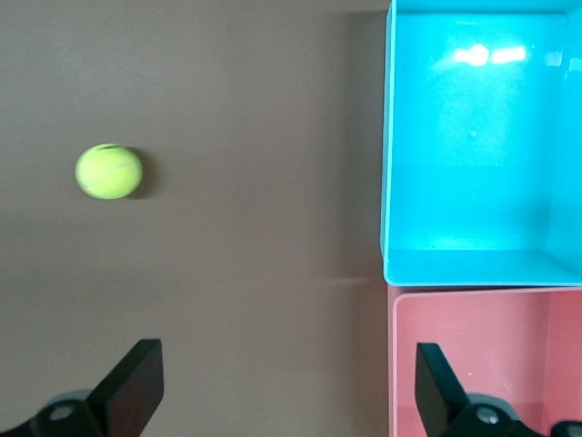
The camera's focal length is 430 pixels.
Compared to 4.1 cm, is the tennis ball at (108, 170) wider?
yes
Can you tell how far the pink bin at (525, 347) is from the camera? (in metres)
0.591 m
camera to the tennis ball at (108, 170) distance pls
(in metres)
0.506 m
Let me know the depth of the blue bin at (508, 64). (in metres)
0.529 m
